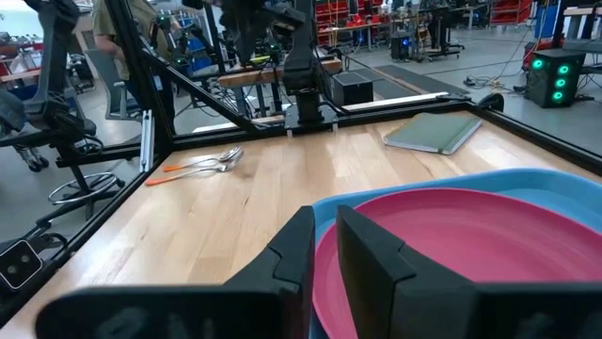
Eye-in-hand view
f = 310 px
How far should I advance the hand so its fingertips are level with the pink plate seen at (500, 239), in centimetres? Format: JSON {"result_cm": 17.3}
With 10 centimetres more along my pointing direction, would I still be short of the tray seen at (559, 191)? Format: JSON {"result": true}
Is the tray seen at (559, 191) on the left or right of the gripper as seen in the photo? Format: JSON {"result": "right"}
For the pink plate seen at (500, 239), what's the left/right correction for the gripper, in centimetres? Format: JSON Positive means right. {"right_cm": 19.6}
